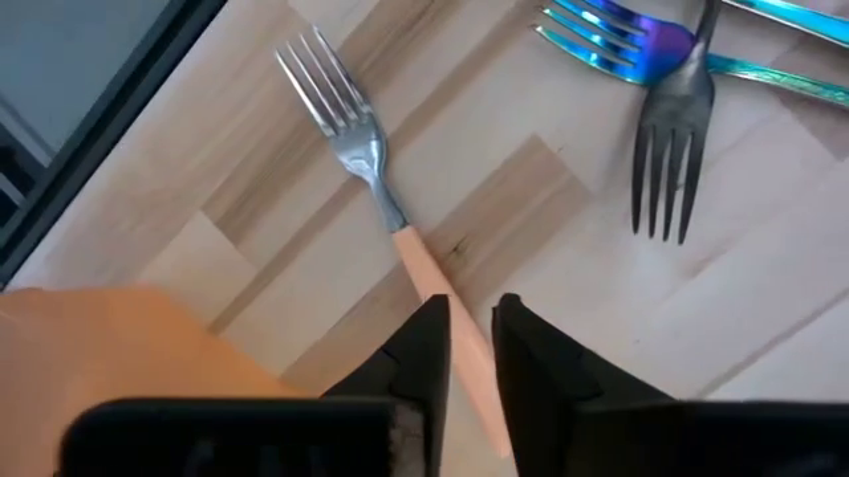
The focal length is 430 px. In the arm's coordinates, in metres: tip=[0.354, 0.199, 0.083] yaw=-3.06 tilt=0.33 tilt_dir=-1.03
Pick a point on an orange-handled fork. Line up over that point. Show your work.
Orange-handled fork: pixel (334, 100)
Where the gripper would land: (480, 270)
Offset right in the image ≈ -0.065 m
Offset up in the image ≈ 0.076 m
Image right, in the arm's axes = (cos(yaw), sin(yaw)) = (cos(-3.06), sin(-3.06)) = (-0.997, -0.082)
Image up, in the arm's axes = (-sin(yaw), cos(yaw)) = (0.082, -0.997)
Move = offset right * image right + offset up * image up = -0.065 * (-0.997, -0.082) + 0.076 * (0.082, -0.997) = (0.071, -0.070) m
New position = tip + move = (0.354, 0.199) + (0.071, -0.070) = (0.425, 0.129) m
Distance to move = sqrt(0.071^2 + (-0.070)^2) = 0.100 m
Already lined up (within 0.02 m)? 0.100 >= 0.02, so no
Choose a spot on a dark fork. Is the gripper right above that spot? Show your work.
Dark fork: pixel (679, 100)
Where the gripper would land: (480, 270)
Offset right in the image ≈ 0.077 m
Offset up in the image ≈ 0.071 m
Image right, in the arm's axes = (cos(yaw), sin(yaw)) = (cos(-3.06), sin(-3.06)) = (-0.997, -0.082)
Image up, in the arm's axes = (-sin(yaw), cos(yaw)) = (0.082, -0.997)
Move = offset right * image right + offset up * image up = 0.077 * (-0.997, -0.082) + 0.071 * (0.082, -0.997) = (-0.071, -0.077) m
New position = tip + move = (0.354, 0.199) + (-0.071, -0.077) = (0.283, 0.122) m
Distance to move = sqrt((-0.071)^2 + (-0.077)^2) = 0.105 m
Lined up (within 0.02 m)? 0.105 >= 0.02, so no
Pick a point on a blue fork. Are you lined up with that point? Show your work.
Blue fork: pixel (638, 47)
Where the gripper would land: (480, 270)
Offset right in the image ≈ 0.061 m
Offset up in the image ≈ 0.091 m
Image right, in the arm's axes = (cos(yaw), sin(yaw)) = (cos(-3.06), sin(-3.06)) = (-0.997, -0.082)
Image up, in the arm's axes = (-sin(yaw), cos(yaw)) = (0.082, -0.997)
Move = offset right * image right + offset up * image up = 0.061 * (-0.997, -0.082) + 0.091 * (0.082, -0.997) = (-0.053, -0.096) m
New position = tip + move = (0.354, 0.199) + (-0.053, -0.096) = (0.301, 0.103) m
Distance to move = sqrt((-0.053)^2 + (-0.096)^2) = 0.110 m
Lined up (within 0.02 m)? 0.110 >= 0.02, so no
